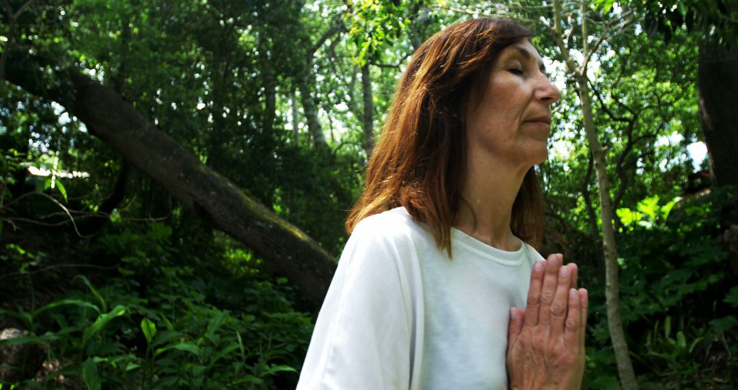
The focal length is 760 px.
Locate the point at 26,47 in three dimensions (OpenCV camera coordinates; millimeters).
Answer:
(-3467, -1490, 7707)

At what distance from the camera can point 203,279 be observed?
8.93 m

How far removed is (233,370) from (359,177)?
7037 mm

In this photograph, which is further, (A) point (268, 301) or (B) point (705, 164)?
(B) point (705, 164)

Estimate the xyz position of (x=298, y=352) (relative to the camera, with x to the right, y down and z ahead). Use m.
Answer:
(-0.62, 1.38, 6.68)

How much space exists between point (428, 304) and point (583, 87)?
407 cm

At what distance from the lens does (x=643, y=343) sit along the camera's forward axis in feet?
23.9

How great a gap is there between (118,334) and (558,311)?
6.13 meters

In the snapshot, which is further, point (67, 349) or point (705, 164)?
point (705, 164)

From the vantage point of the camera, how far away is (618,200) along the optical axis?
7719 millimetres

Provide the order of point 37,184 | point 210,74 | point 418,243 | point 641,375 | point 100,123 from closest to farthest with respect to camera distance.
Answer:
point 418,243, point 37,184, point 641,375, point 100,123, point 210,74

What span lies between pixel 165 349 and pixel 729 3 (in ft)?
16.8

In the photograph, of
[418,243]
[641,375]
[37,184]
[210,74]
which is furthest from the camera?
[210,74]

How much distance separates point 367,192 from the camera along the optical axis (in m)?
1.73

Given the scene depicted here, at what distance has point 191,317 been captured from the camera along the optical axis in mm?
5719

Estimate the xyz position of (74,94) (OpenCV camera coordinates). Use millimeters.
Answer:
(-3135, -1074, 8117)

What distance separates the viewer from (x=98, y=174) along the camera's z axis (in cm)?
945

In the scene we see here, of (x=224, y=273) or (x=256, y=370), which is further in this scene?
(x=224, y=273)

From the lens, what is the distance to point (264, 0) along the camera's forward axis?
10367 mm

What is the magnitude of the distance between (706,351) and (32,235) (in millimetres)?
7039

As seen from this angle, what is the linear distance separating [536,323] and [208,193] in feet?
22.1

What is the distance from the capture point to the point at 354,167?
12.6 m

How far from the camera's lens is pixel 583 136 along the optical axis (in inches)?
380
